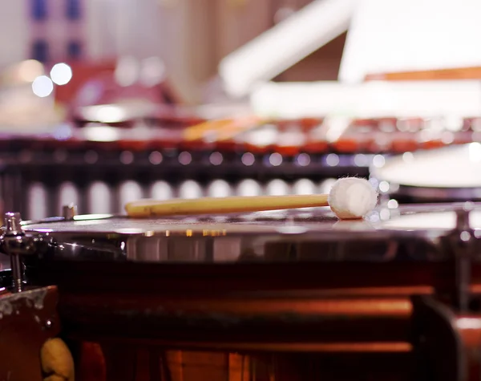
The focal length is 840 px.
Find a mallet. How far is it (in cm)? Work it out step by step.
Position in the image: (337, 199)
Edges: (125, 208), (375, 196)
Size in the image = √((375 − 125)² + (208 − 196)²) = 250 px
Real size ≈ 27.5 cm
Depth = focal length × real size / size in the image = 840 × 27.5 / 250 = 92.4 cm
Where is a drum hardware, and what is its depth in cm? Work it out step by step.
Position in the image: (463, 256)
Edges: (462, 311), (466, 203)
Size in the image = √((466 − 462)² + (311 − 203)²) = 108 px
Real size ≈ 10.6 cm
Depth = focal length × real size / size in the image = 840 × 10.6 / 108 = 82.4 cm
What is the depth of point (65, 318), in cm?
88.5
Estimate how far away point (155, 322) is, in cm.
86.1
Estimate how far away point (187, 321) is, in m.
0.85
